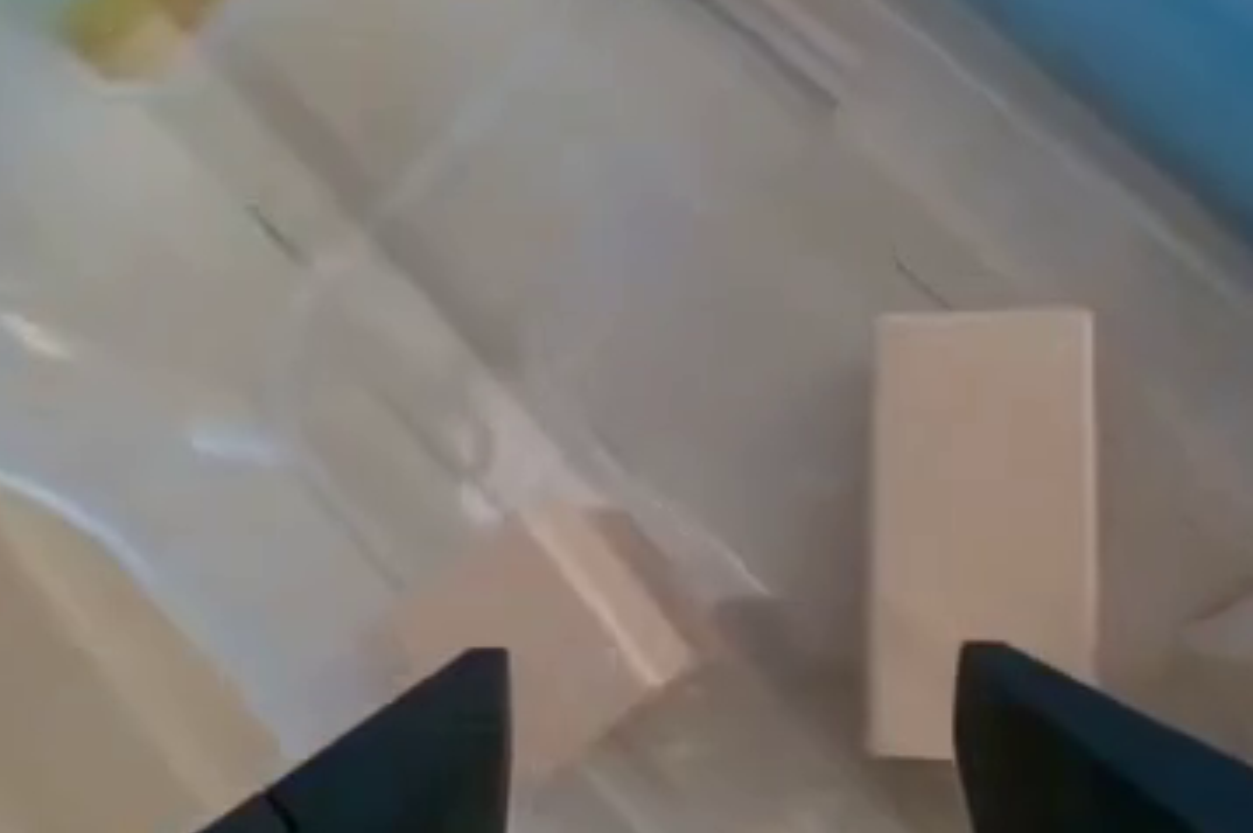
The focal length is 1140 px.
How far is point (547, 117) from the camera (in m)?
0.19
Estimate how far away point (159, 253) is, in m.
0.20
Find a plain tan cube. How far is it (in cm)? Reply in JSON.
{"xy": [985, 393], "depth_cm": 15.5}
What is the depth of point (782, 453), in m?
0.18
